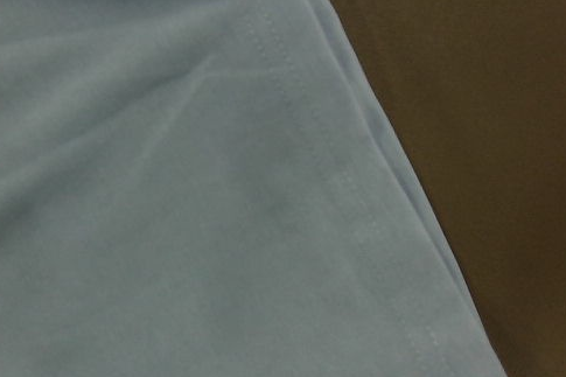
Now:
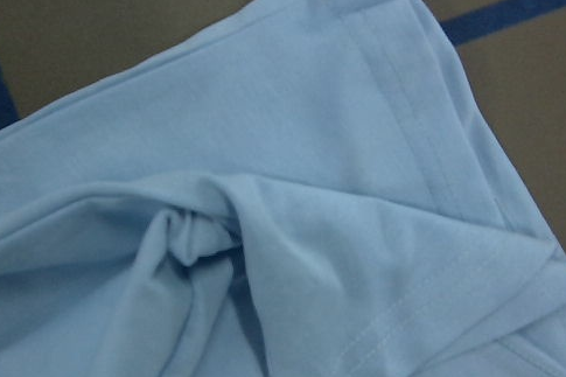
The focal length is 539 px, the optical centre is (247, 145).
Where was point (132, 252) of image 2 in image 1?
out of view
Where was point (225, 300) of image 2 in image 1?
out of view
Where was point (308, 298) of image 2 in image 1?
out of view
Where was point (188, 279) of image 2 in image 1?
out of view
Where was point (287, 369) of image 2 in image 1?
out of view
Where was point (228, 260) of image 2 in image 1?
out of view
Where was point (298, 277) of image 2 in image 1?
out of view
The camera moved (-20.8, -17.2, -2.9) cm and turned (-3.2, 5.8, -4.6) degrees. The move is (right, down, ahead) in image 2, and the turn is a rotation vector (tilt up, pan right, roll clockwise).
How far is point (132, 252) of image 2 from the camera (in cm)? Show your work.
In image 1: out of view, so can't triangulate
Depth ≈ 17.3 cm
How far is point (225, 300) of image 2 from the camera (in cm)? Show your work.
In image 1: out of view, so can't triangulate
Depth ≈ 17.6 cm
